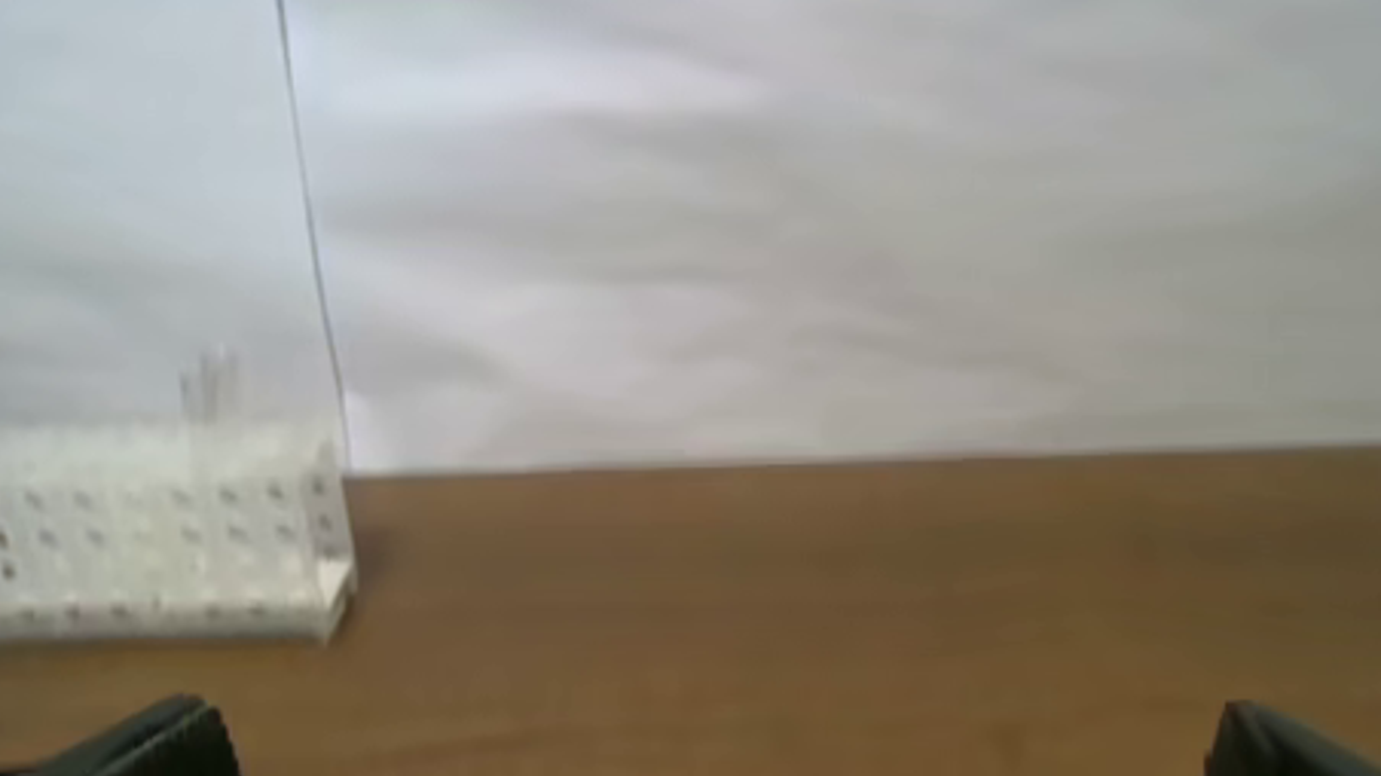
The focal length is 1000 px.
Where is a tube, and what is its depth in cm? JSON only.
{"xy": [206, 392], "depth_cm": 46.1}
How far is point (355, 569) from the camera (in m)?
0.527
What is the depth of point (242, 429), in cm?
48.8
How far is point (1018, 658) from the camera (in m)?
0.469
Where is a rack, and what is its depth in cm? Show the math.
Position in the image: (132, 533)
Edges: (128, 427), (132, 638)
Size in pixels = √((132 - 128)² + (638 - 427)²) = 211 px
Physical size ≈ 10.2 cm
Depth = focal length × physical size / size in pixels = 1000 × 10.2 / 211 = 48.3 cm
